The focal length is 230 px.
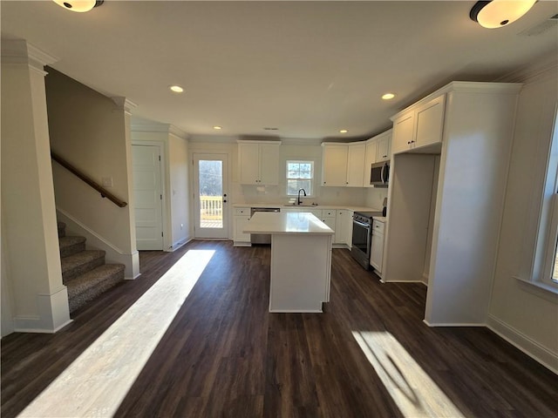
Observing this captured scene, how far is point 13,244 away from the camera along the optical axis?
1.96 meters

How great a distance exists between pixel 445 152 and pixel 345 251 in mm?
3134

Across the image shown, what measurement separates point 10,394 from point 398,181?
4.10 m

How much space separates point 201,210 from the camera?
5.45m

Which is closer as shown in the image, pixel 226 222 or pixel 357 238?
pixel 357 238

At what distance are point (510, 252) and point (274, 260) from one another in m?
2.24

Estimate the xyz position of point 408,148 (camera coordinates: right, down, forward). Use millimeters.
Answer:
(1584, -741, 2764)

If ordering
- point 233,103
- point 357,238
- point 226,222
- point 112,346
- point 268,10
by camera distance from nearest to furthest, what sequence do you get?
1. point 268,10
2. point 112,346
3. point 233,103
4. point 357,238
5. point 226,222

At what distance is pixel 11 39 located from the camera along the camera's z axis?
1.72 meters

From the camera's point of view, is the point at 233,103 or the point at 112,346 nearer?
the point at 112,346

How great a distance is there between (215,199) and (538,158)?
5.12 metres

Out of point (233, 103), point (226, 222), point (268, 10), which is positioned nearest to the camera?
point (268, 10)

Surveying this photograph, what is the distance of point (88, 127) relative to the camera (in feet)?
9.71

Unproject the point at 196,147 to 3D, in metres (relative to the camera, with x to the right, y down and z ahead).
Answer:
(-1.92, -1.43, 5.27)

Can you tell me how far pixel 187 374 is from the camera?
1654 millimetres

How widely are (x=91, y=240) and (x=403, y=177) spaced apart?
14.5 ft

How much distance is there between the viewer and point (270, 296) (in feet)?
8.16

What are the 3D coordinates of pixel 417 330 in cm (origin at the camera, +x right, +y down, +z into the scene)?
(136, 119, 222)

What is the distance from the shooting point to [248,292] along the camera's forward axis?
2.92 m

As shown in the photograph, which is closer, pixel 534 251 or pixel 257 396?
pixel 257 396

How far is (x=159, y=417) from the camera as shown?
4.37 ft

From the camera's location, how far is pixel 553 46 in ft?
5.44

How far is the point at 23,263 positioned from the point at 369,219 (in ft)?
13.6
